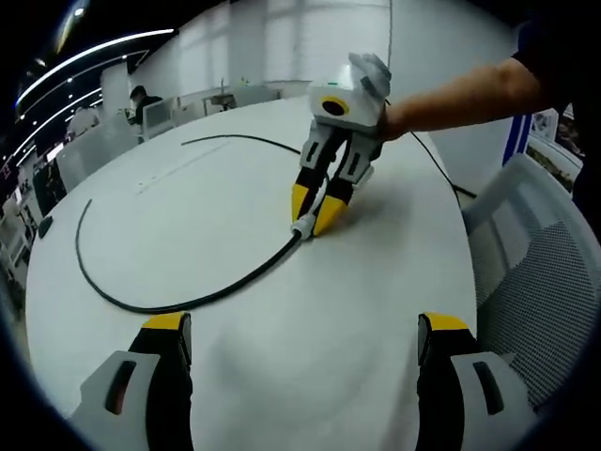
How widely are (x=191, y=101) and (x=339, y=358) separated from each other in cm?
439.7

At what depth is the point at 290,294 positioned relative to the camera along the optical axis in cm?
16.5

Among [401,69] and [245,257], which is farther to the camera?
[401,69]

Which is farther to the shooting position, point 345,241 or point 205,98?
point 205,98

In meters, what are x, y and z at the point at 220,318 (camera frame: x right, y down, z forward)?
(-0.069, 0.075, 0.143)

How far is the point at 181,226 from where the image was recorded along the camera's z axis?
22.7 centimetres

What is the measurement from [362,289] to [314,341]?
2.54 inches

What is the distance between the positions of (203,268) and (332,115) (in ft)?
0.66

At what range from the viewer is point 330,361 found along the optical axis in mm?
121

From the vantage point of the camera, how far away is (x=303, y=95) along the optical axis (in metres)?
2.19

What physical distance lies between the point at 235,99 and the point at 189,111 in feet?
7.30

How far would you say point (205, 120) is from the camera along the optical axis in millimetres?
841

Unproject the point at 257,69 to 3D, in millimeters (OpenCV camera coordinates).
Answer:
(-656, -2266, 2142)

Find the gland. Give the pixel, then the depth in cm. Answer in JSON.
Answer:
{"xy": [300, 228], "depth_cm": 21.0}

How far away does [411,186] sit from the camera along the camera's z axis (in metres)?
0.32

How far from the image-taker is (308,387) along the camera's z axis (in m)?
0.10

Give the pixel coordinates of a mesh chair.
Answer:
[545,283]

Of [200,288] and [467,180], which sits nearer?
[200,288]

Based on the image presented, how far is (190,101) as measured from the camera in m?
2.88
